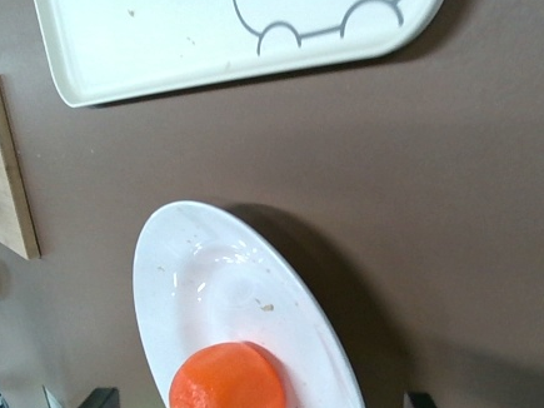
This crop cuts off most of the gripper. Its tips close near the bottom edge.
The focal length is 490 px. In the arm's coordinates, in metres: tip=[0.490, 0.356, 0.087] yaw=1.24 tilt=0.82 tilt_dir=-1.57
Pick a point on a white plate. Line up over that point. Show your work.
White plate: at (213, 285)
Where the gripper would land: (412, 305)
Gap right in the image ≈ -0.147 m
Gap up in the image ≈ -0.040 m (measured parallel to the ground, though from here the point appears above the landing spot)
Image right, in the arm's axes = (cos(yaw), sin(yaw)) = (cos(1.24), sin(1.24)) = (0.325, 0.946)
Image up, in the arm's axes = (-sin(yaw), cos(yaw)) = (-0.946, 0.325)
Move = gap right × image right + gap up × image up = -0.147 × (0.325, 0.946) + (-0.040) × (-0.946, 0.325) = (-0.010, -0.152) m
Goal = tip + move = (0.490, 0.356) + (-0.010, -0.152) = (0.480, 0.204) m
Length of the move = √((-0.010)² + (-0.152)²) = 0.152 m
Lined up to begin with (within 0.02 m)? 0.152 ≥ 0.02, so no
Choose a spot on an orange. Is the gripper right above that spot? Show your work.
Orange: at (226, 392)
Where the gripper would land: (412, 305)
Gap right in the image ≈ -0.089 m
Gap up in the image ≈ -0.074 m
Image right, in the arm's axes = (cos(yaw), sin(yaw)) = (cos(1.24), sin(1.24)) = (0.325, 0.946)
Image up, in the arm's axes = (-sin(yaw), cos(yaw)) = (-0.946, 0.325)
Move = gap right × image right + gap up × image up = -0.089 × (0.325, 0.946) + (-0.074) × (-0.946, 0.325) = (0.041, -0.108) m
Goal = tip + move = (0.490, 0.356) + (0.041, -0.108) = (0.531, 0.248) m
Length of the move = √(0.041² + (-0.108)²) = 0.116 m
Lined up (within 0.02 m)? 0.116 ≥ 0.02, so no
